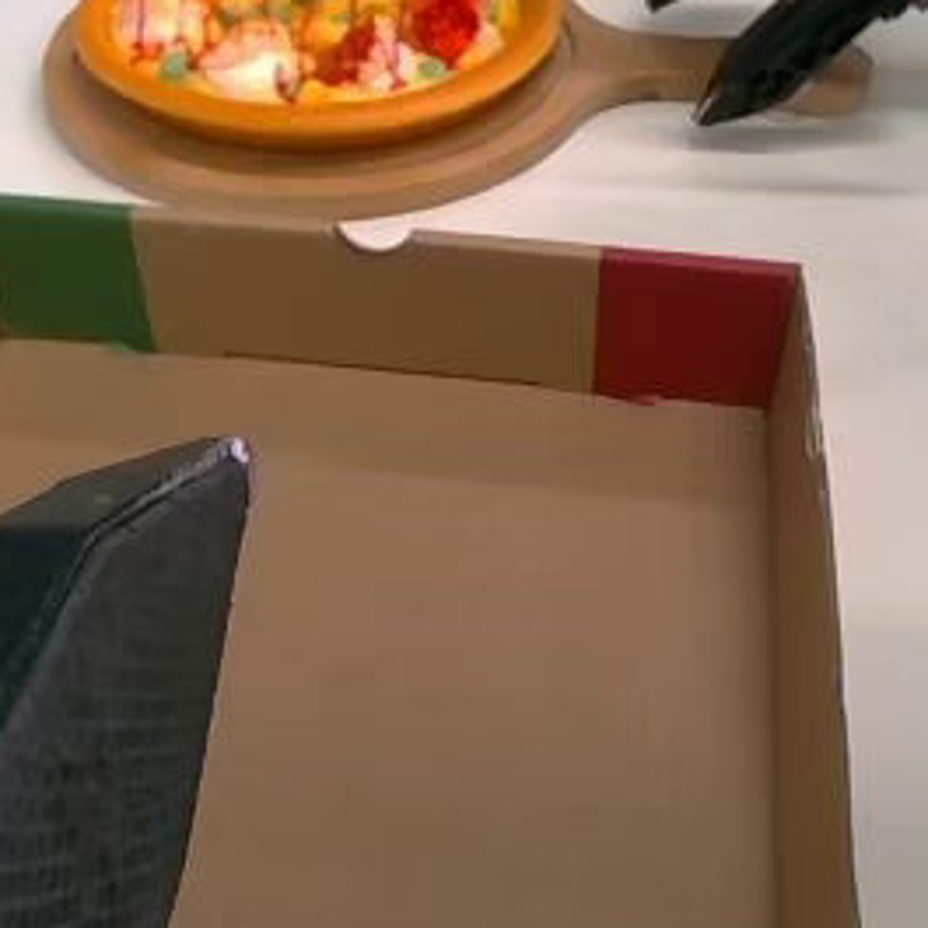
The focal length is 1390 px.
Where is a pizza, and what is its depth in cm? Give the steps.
Pixel: (292, 1)
Opposite edges: (117, 1), (520, 1)
Span in pixels = 520 - 117 = 403 px
True span: about 13.2 cm
Distance = focal length * true span / span in pixels = 1390 * 13.2 / 403 = 45.5 cm
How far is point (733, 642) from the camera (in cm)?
30.1
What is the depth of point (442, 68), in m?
0.437
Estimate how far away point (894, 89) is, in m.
0.489
